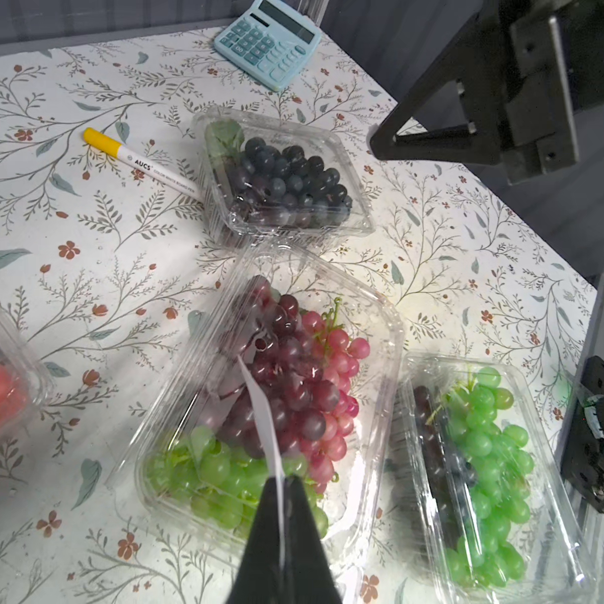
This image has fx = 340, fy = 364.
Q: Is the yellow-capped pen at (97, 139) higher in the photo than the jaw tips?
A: Yes.
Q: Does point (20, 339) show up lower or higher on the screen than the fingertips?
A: Higher.
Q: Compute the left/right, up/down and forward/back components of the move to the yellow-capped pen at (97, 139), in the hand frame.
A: 18.5 cm to the left / 7.0 cm up / 31.2 cm forward.
